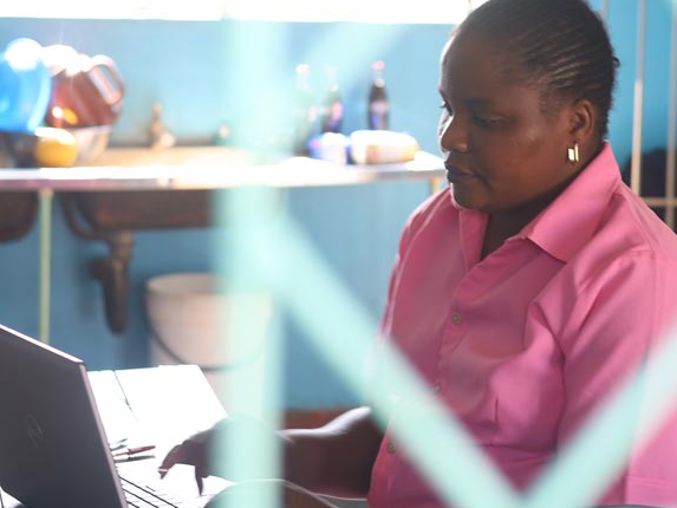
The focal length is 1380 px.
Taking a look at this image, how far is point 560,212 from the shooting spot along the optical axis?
1.50 m

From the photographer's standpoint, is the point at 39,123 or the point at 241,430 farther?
the point at 39,123

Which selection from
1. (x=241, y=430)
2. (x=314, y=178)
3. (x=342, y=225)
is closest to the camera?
(x=241, y=430)

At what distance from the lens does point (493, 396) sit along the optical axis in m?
1.45

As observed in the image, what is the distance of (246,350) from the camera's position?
13.1 feet

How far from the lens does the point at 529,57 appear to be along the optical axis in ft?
5.01

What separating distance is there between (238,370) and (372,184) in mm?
798

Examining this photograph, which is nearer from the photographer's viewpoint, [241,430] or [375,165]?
[241,430]

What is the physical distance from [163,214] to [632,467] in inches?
109

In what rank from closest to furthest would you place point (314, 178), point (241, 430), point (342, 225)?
1. point (241, 430)
2. point (314, 178)
3. point (342, 225)

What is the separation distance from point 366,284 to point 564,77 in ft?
9.73

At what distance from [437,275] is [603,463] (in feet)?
1.23

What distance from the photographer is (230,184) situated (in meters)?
3.82

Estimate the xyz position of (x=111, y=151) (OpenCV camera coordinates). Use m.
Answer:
(-0.67, -0.31, 4.16)

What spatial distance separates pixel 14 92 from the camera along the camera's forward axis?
3.80 m

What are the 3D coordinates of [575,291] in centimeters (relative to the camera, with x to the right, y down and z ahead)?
(24, 4, 141)

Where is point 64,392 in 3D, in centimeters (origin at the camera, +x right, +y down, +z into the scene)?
(-23, 12, 122)

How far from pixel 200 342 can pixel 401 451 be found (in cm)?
252

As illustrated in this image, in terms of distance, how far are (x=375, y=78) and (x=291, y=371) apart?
3.21 ft

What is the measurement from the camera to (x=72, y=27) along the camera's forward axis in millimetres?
4133

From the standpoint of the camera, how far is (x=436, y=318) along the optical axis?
5.33 ft

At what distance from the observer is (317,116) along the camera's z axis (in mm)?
4150

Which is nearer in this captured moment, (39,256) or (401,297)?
(401,297)
